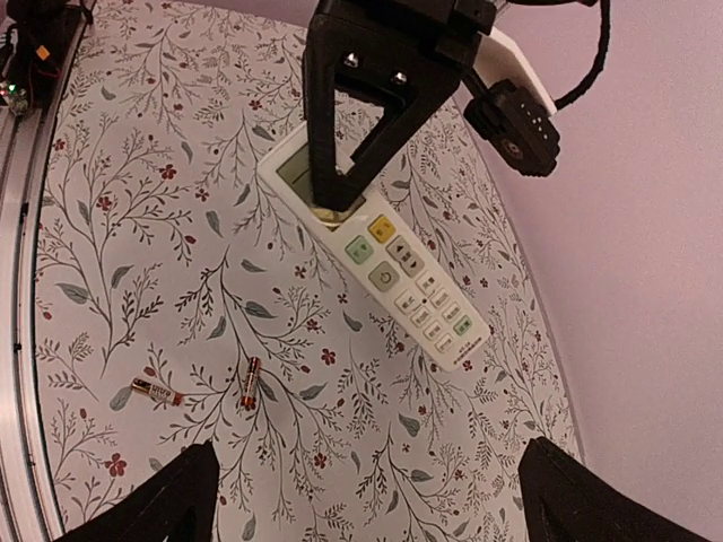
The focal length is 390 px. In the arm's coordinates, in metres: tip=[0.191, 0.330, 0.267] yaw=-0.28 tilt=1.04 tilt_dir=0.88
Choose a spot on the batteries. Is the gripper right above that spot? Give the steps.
Batteries: pixel (158, 392)
Where the gripper would land: (198, 450)
Gap right in the image ≈ -0.038 m
Gap up in the image ≈ 0.044 m
Image right, in the arm's axes = (cos(yaw), sin(yaw)) = (cos(-0.28), sin(-0.28)) = (0.961, -0.276)
Image up, in the arm's axes = (-sin(yaw), cos(yaw)) = (0.276, 0.961)
Move = gap right × image right + gap up × image up = -0.038 × (0.961, -0.276) + 0.044 × (0.276, 0.961) = (-0.024, 0.053) m
Goal = tip + move = (0.191, 0.330) + (-0.024, 0.053) = (0.167, 0.383) m
Distance to move = √((-0.024)² + 0.053²) = 0.058 m
Lined up (within 0.02 m)? 0.058 ≥ 0.02, so no
